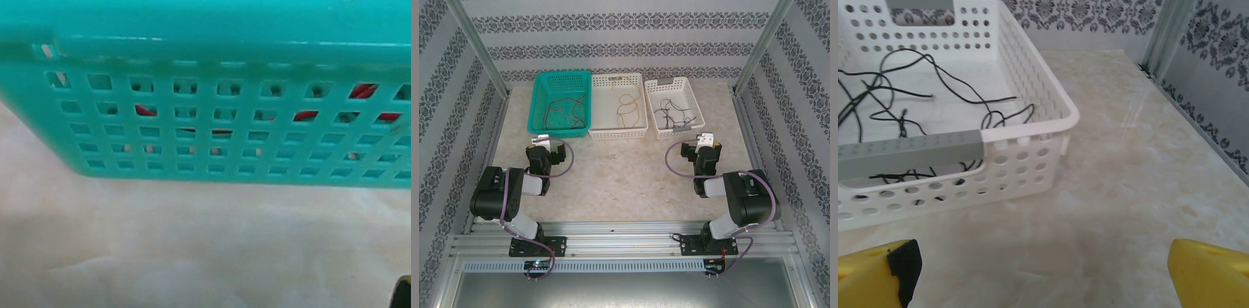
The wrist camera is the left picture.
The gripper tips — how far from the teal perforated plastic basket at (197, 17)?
5.5 cm in a straight line.

